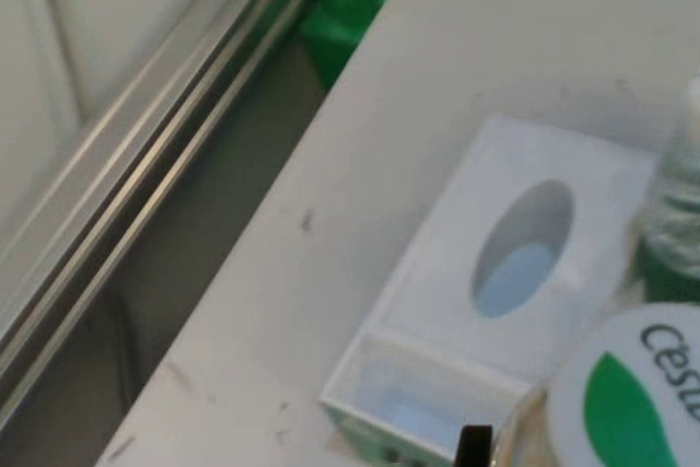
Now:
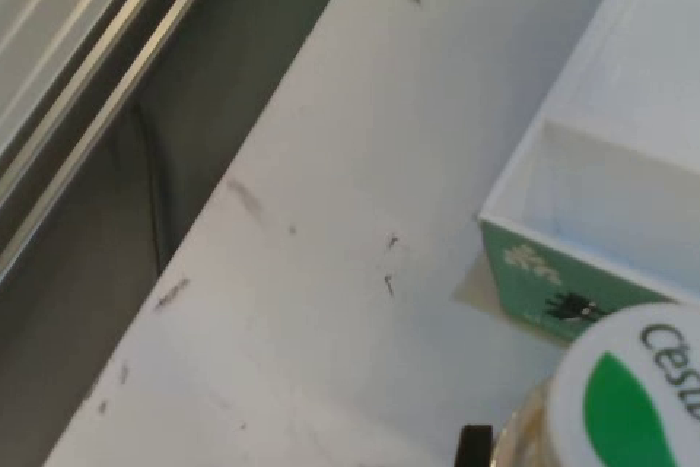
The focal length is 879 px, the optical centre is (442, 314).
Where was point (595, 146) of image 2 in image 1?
[398, 351]
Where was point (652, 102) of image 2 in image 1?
[434, 322]
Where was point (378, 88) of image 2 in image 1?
[279, 291]
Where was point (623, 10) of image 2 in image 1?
[420, 259]
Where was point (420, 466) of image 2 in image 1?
out of view
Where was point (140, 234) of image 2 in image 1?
[109, 389]
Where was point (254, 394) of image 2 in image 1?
out of view
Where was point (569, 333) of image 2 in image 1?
out of view
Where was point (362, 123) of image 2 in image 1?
[267, 317]
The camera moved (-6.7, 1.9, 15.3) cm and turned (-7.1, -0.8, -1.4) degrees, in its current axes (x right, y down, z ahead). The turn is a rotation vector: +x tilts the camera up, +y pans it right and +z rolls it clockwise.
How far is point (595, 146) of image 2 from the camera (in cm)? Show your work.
Same point in image 1: (398, 351)
Lens distortion: small
Without the rotation = (398, 351) rotated by (7.1, 0.8, 1.4) degrees = (411, 241)
Parallax in x = 411 - 595 = -184 px
Pixels from centre = 411 - 442 = -31 px
Depth = (focal length · move right - pixels from centre · move ahead) / parallax = (879 · (-6.7) - (-31) · 15.3) / (-184) = (-5889.3 - (-474.3)) / (-184) = -5415 / (-184) = 29.4 cm
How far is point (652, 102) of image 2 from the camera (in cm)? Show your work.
Same point in image 1: (434, 322)
Lens distortion: small
Without the rotation = (434, 322) rotated by (7.1, 0.8, 1.4) degrees = (447, 213)
Parallax in x = 447 - 652 = -205 px
Pixels from centre = 447 - 442 = 5 px
Depth = (focal length · move right - pixels from centre · move ahead) / parallax = (879 · (-6.7) - 5 · 15.3) / (-205) = (-5889.3 - 76.5) / (-205) = -5965.8 / (-205) = 29.1 cm
